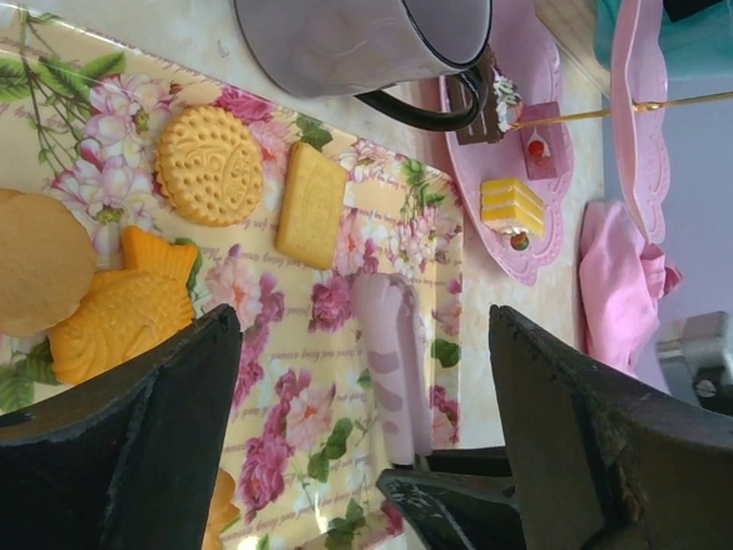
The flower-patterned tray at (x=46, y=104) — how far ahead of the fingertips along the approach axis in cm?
6.8 cm.
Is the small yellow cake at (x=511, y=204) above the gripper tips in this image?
Yes.
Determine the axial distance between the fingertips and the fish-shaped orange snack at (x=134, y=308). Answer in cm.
1.8 cm.
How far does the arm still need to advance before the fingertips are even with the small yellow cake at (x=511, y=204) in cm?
20.1 cm.
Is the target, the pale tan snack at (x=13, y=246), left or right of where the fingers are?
Left.
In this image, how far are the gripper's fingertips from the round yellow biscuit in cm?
10.2 cm.
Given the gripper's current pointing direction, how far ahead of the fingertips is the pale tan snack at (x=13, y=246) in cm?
1.7 cm.
